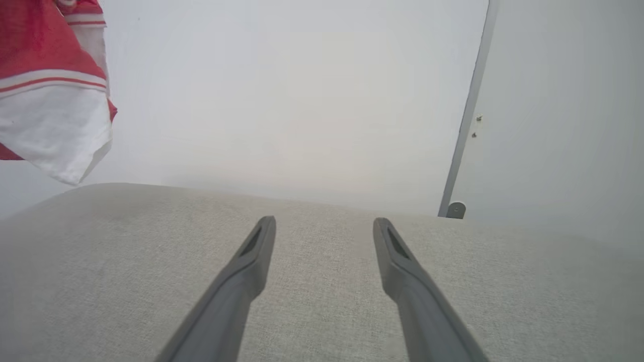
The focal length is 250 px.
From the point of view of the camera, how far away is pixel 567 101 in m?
0.49

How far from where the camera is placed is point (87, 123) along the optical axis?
0.987 feet

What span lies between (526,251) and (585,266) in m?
0.07

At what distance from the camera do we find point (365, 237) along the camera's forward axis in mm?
338

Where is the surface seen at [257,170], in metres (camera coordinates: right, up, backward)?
(-0.171, 0.029, -0.687)

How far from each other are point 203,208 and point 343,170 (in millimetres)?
342

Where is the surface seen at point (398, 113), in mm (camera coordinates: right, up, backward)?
(170, 145, -531)

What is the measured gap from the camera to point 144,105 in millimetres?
667

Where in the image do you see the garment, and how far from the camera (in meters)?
[51, 100], 0.275 meters

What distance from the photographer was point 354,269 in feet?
0.92

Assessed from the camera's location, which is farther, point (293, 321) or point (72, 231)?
point (72, 231)

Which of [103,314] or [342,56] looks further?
[342,56]

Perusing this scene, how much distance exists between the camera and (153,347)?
208 mm

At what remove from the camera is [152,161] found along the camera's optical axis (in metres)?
0.76

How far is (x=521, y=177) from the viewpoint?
1.937ft

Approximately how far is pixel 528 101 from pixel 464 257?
1.388ft

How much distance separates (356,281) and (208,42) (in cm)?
58.3

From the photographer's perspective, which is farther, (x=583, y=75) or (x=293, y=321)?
(x=583, y=75)
